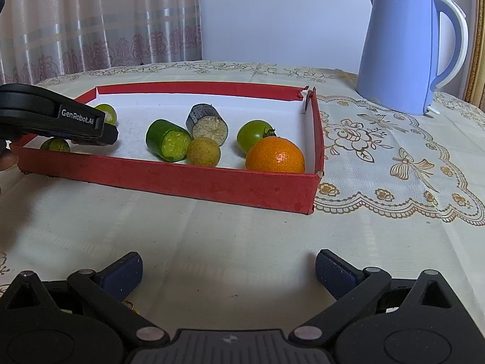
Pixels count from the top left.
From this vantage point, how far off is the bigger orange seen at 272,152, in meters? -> Its depth is about 0.182 m.
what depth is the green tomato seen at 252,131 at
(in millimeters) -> 232 mm or so.
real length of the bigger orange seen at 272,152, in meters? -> 0.040 m.
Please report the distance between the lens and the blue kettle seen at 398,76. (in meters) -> The depth is 0.361 m.
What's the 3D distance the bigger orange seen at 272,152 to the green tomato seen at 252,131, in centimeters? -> Best guess: 5.7 cm.
